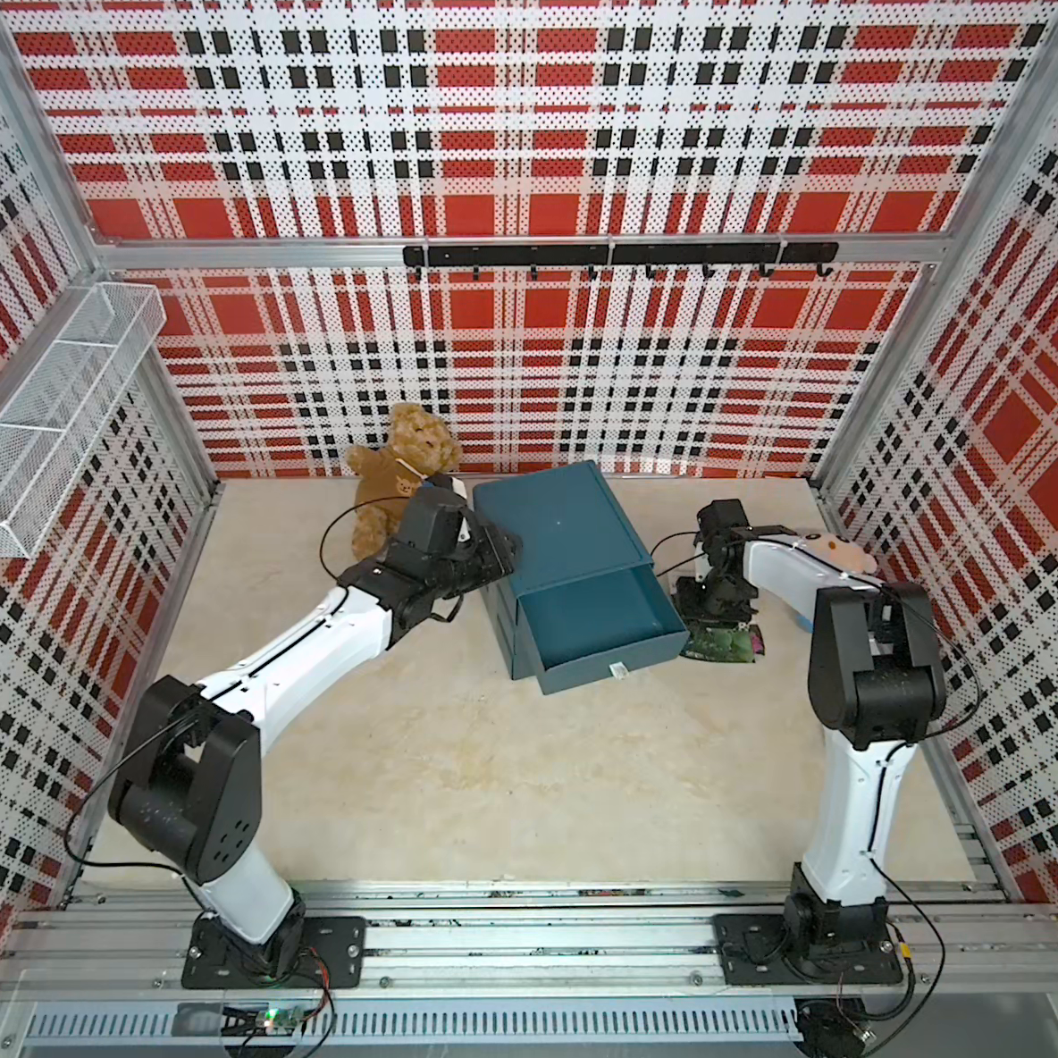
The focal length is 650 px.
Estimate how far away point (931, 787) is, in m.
0.886
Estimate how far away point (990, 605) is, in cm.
87.9
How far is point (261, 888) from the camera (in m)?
0.596
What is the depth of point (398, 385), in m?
1.133
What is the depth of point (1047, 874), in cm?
79.3
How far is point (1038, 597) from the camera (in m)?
0.799
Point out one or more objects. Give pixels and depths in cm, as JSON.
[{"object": "teal drawer cabinet", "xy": [584, 593], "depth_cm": 81.1}, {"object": "brown teddy bear", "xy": [421, 445], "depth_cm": 111.7}, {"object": "aluminium base rail", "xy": [623, 970], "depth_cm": 74.1}, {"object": "pink plush doll blue body", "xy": [851, 559], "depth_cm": 104.3}]
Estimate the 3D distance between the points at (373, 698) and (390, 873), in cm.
24.3
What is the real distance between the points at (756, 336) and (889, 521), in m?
0.384
